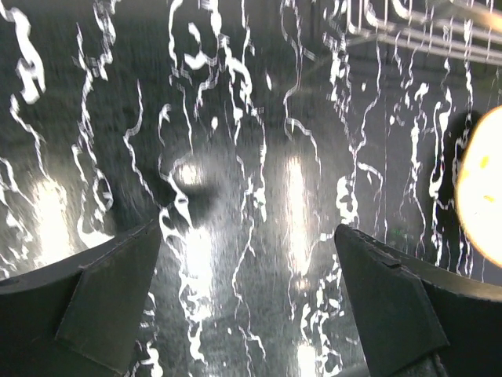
Is the dish rack at (x=459, y=29) sitting left or right of the fingertips? Tell me briefly. I'd say right.
Along the gripper's forward direction, how far do the fingertips have left to the dish rack at (x=459, y=29)? Tell me briefly. It's 28 centimeters.
